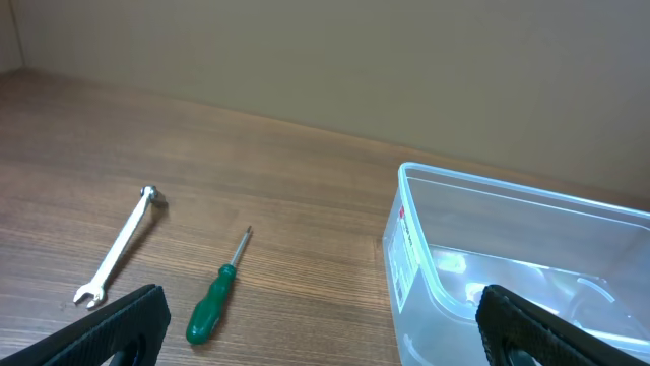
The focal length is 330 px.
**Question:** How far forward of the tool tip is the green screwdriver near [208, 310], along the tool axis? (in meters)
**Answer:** 0.111

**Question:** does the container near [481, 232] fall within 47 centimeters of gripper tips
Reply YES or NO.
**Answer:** YES

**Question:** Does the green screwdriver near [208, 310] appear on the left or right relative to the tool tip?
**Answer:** left

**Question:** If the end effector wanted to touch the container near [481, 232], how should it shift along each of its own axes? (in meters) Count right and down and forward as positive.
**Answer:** [0.180, 0.144, 0.245]

